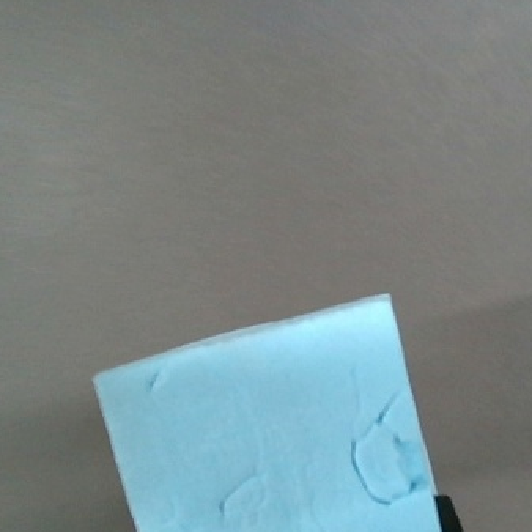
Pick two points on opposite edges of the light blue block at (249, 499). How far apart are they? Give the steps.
True size ≈ 5.6 cm
Endpoints: (137, 528), (426, 455)
Size in the image = √((426 - 137)² + (528 - 455)²) = 298 px
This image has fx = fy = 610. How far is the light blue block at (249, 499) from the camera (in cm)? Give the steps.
Distance from the camera = focal length · true size / size in the image = 610 · 5.6 / 298 = 11.5 cm
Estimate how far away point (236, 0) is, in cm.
25.2
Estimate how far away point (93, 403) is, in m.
0.282
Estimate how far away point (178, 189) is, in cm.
26.6
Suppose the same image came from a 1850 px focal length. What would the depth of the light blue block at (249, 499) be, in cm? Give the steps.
Distance from the camera = focal length · true size / size in the image = 1850 · 5.6 / 298 = 34.8 cm
